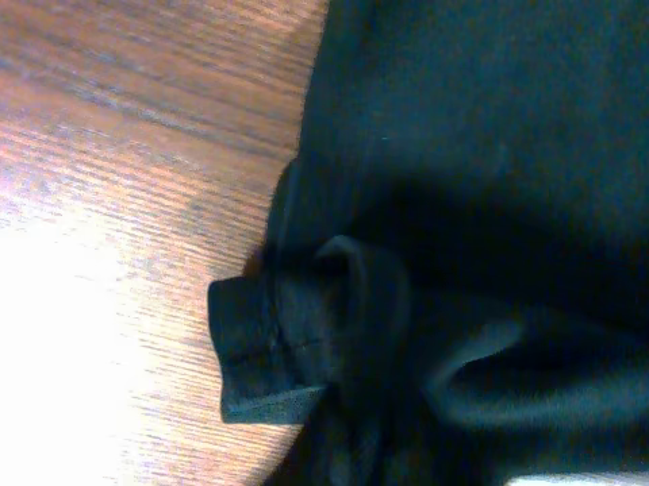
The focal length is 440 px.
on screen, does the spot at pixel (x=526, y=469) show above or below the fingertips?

Below

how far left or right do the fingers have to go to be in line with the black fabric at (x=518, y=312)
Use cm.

Right 4.9 cm

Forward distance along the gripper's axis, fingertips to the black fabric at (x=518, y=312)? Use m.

0.054 m

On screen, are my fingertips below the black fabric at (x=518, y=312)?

Yes

